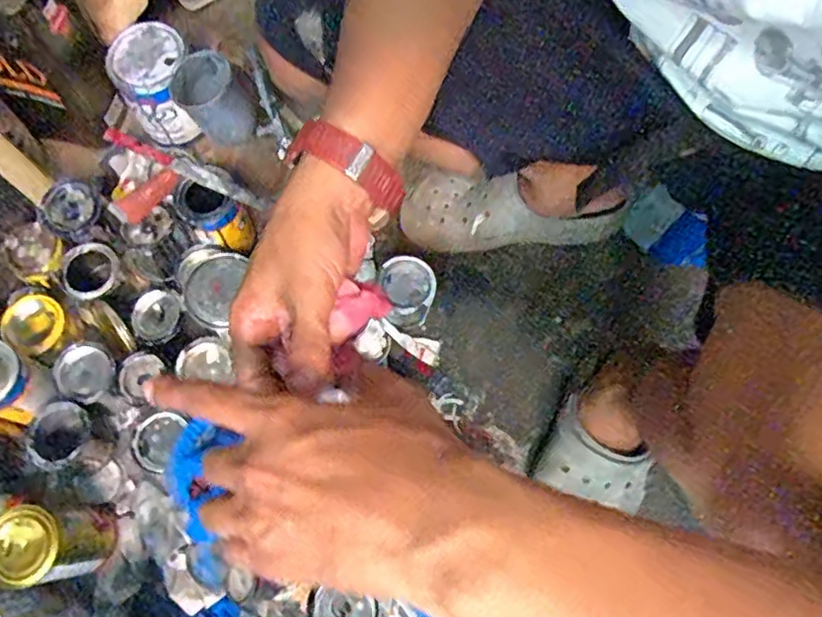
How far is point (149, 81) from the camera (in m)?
0.76
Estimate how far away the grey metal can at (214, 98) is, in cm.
77.6
